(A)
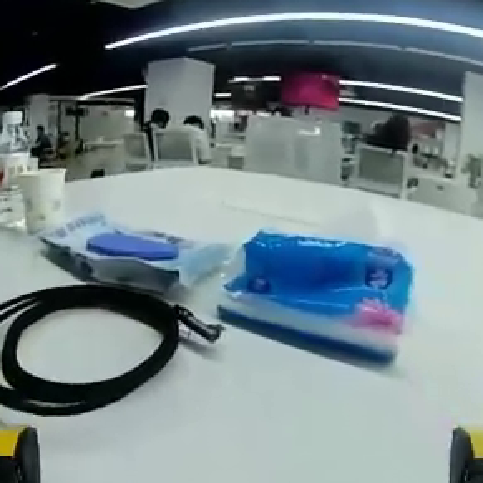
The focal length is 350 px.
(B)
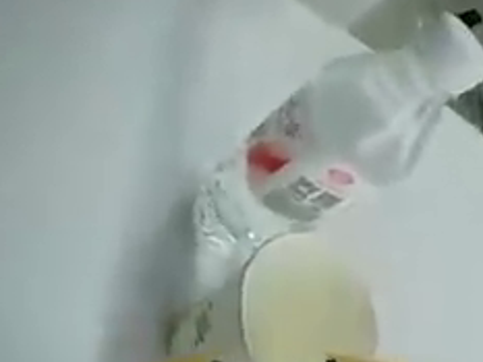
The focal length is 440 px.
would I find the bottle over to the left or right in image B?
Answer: right
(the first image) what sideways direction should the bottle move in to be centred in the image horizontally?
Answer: right
